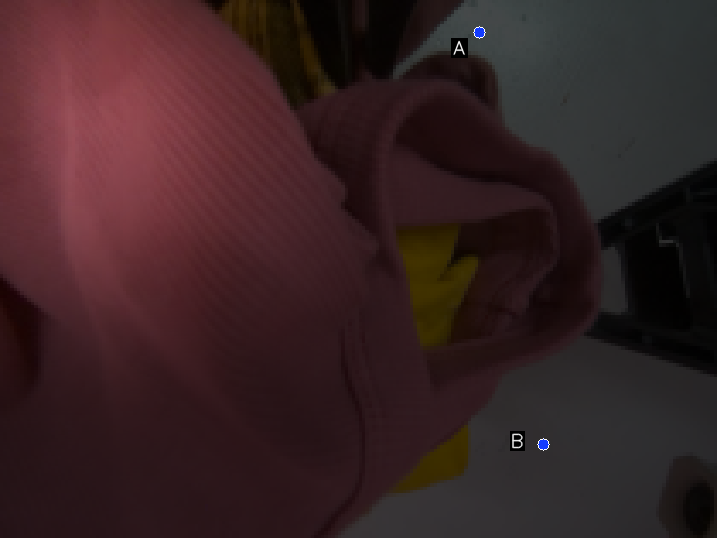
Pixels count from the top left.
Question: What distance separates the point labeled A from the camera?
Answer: Approximately 20.9 cm.

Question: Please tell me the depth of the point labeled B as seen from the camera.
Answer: Approximately 33.7 cm.

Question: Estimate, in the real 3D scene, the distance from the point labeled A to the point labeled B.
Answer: Approximately 38.5 cm.

